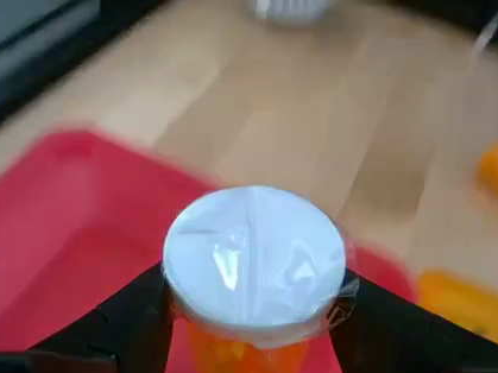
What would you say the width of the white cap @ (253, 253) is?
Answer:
4.4 cm
